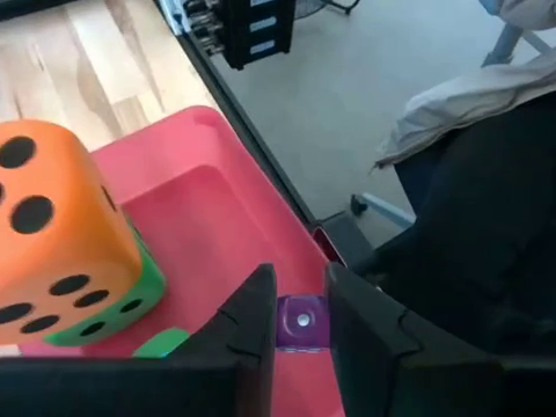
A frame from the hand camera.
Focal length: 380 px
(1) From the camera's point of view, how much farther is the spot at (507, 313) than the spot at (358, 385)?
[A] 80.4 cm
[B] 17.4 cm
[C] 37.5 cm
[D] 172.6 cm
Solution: C
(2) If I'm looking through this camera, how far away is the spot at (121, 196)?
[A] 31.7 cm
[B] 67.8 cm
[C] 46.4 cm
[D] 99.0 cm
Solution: A
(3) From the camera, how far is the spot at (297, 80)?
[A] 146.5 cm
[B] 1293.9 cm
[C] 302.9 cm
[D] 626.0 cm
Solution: A
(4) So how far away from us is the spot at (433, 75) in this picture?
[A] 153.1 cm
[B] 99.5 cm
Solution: A
